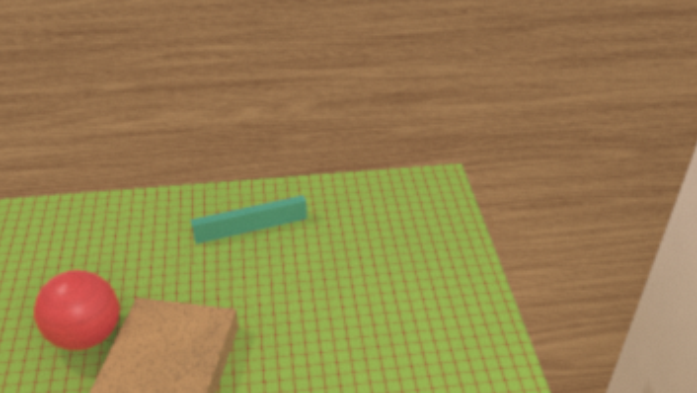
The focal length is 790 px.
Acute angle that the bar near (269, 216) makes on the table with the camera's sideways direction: 19 deg
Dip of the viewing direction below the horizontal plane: 39 deg
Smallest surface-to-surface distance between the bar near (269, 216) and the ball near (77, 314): 9.1 cm
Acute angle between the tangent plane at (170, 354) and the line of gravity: 90 deg
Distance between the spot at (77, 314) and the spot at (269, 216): 18.5 cm
